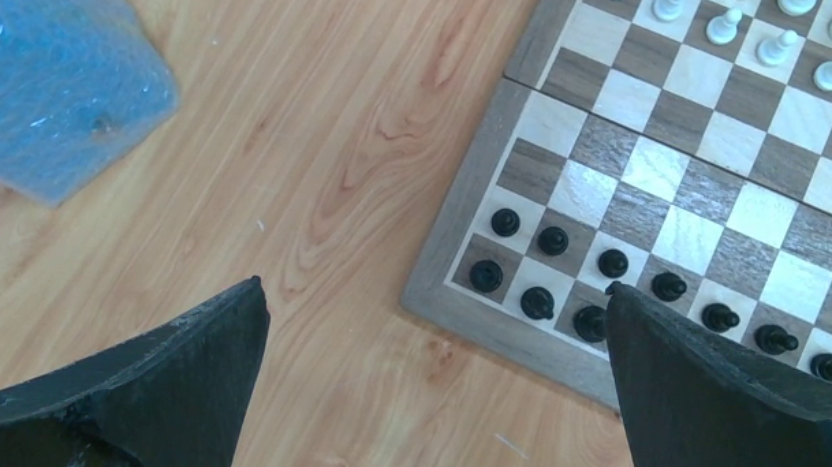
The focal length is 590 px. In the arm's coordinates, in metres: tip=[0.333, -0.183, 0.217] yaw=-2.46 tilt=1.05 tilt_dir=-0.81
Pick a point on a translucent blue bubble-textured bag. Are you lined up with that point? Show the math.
Translucent blue bubble-textured bag: pixel (10, 66)
Spot straight below the gripper: (478, 306)
Error right in the picture: about -0.214 m
Error up in the picture: about 0.106 m
Picture right, in the arm's axes = (cos(yaw), sin(yaw)) = (cos(-2.46), sin(-2.46)) = (-0.777, -0.630)
Picture up, in the arm's axes = (-sin(yaw), cos(yaw)) = (0.630, -0.777)
Move = error right * picture right + error up * picture up = -0.214 * (-0.777, -0.630) + 0.106 * (0.630, -0.777) = (0.233, 0.052) m
Goal = tip + move = (0.333, -0.183) + (0.233, 0.052) = (0.566, -0.131) m
Length of the move = sqrt(0.233^2 + 0.052^2) = 0.239 m
Lined up (within 0.02 m)? 0.239 >= 0.02, so no
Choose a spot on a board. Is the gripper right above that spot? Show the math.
Board: pixel (810, 198)
Spot straight below the gripper: (478, 306)
Error right in the picture: about 0.179 m
Error up in the picture: about 0.060 m
Picture right, in the arm's axes = (cos(yaw), sin(yaw)) = (cos(-2.46), sin(-2.46)) = (-0.777, -0.630)
Picture up, in the arm's axes = (-sin(yaw), cos(yaw)) = (0.630, -0.777)
Move = error right * picture right + error up * picture up = 0.179 * (-0.777, -0.630) + 0.060 * (0.630, -0.777) = (-0.101, -0.159) m
Goal = tip + move = (0.333, -0.183) + (-0.101, -0.159) = (0.232, -0.342) m
Length of the move = sqrt((-0.101)^2 + (-0.159)^2) = 0.188 m
Lined up (within 0.02 m)? 0.188 >= 0.02, so no
